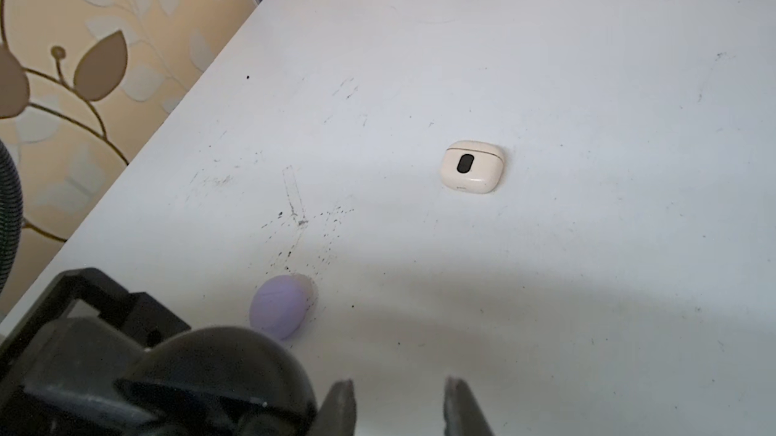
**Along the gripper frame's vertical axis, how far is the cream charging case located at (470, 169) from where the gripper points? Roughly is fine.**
Move the gripper 3 inches down.

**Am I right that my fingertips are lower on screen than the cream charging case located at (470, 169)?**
Yes.

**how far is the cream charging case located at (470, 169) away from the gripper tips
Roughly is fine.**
Something like 10 inches.

